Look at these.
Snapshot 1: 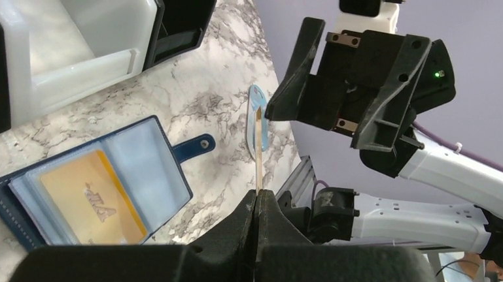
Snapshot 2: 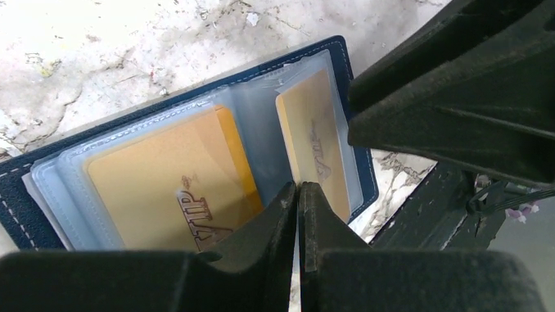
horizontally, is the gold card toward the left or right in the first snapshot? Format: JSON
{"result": "left"}
